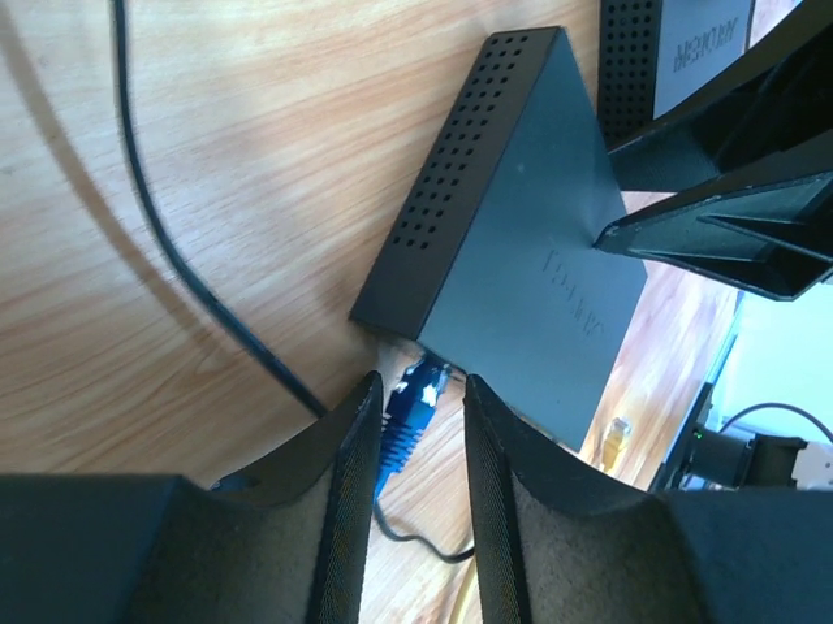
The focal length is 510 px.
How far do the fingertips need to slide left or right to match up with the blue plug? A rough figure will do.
3 mm to the left
